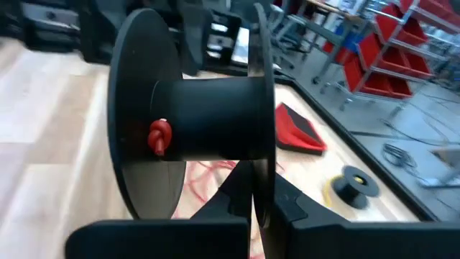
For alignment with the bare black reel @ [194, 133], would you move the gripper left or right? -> left
